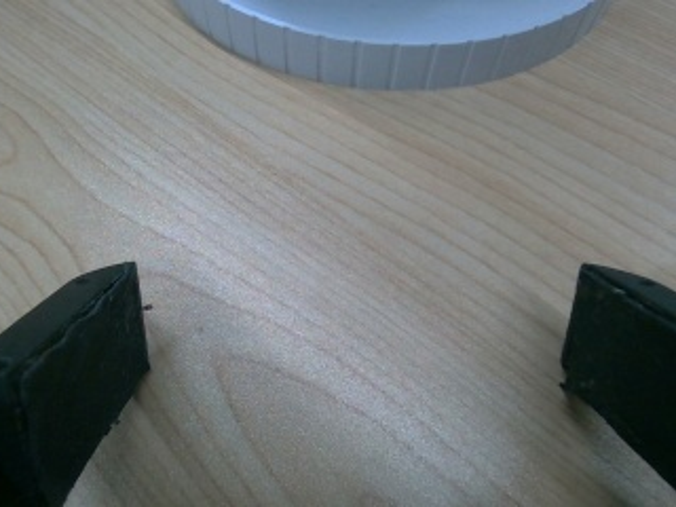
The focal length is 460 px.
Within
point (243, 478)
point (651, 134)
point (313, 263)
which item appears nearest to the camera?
point (243, 478)

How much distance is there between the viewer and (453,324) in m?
0.102

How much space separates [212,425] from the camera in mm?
89

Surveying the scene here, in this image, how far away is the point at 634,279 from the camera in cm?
7.8

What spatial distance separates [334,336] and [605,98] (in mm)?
106

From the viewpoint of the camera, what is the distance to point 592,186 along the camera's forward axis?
0.121m

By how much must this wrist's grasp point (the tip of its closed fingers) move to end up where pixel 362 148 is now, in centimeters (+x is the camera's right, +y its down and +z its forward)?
(0.4, -3.7, 1.1)

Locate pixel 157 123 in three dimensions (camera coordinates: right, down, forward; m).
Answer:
(-0.050, -0.036, 0.125)

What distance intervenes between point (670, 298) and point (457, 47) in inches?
3.25

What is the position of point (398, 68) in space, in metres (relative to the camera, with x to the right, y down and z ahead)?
(0.016, -0.051, 0.128)

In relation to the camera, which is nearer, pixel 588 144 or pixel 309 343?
pixel 309 343

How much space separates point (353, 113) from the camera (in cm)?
13.0

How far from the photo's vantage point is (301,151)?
12.2 centimetres

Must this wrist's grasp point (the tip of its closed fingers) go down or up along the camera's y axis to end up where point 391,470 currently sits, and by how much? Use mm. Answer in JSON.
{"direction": "down", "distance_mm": 33}

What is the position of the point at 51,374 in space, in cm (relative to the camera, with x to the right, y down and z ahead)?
(-3.7, 1.6, 5.7)

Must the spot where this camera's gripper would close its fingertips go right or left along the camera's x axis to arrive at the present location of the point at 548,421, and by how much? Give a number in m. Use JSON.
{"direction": "right", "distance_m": 0.039}

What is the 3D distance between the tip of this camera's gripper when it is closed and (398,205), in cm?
2.4

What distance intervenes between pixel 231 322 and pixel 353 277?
2.9 centimetres

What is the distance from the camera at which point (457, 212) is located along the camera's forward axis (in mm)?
115

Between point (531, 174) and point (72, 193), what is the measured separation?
11.8 cm

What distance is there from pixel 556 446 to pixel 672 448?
25mm

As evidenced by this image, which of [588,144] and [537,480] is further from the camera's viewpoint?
[588,144]

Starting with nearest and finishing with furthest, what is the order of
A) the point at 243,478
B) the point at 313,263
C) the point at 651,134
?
1. the point at 243,478
2. the point at 313,263
3. the point at 651,134

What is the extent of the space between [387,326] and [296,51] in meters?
0.081

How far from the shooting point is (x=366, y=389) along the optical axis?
0.094 m

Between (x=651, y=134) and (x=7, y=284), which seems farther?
(x=651, y=134)

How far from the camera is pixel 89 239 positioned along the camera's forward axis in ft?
0.353
